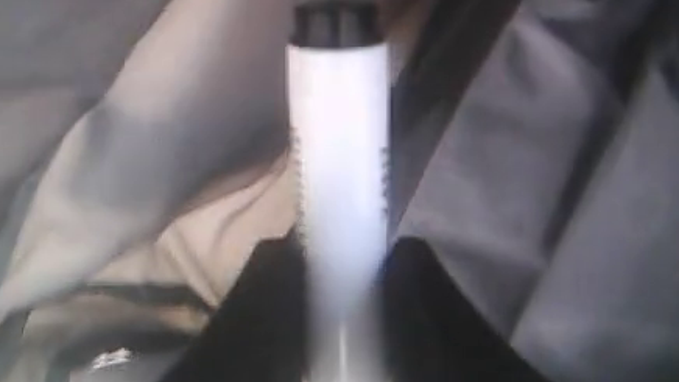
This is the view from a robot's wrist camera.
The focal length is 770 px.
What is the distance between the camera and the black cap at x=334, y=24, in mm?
102 mm
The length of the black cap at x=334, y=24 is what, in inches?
0.5 in
